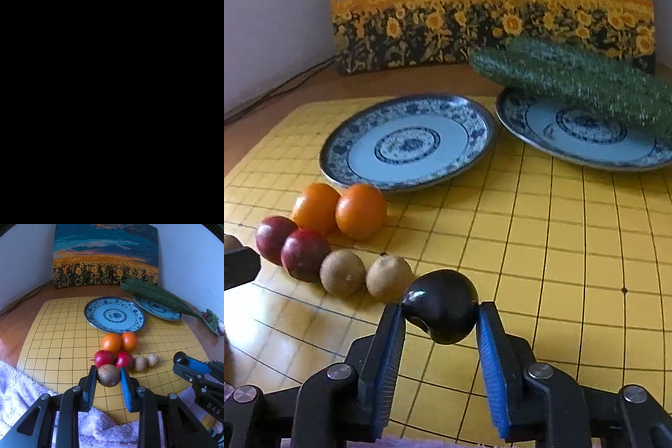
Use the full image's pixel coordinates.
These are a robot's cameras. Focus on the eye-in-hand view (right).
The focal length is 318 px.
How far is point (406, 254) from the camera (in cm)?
18.8
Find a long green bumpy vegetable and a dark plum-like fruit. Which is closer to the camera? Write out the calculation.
Long green bumpy vegetable: pixel (612, 96), depth ≈ 20.7 cm
Dark plum-like fruit: pixel (440, 312), depth ≈ 11.0 cm
Comparison: 11.0 < 20.7
Answer: dark plum-like fruit
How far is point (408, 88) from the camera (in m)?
0.370
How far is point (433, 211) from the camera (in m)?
0.210
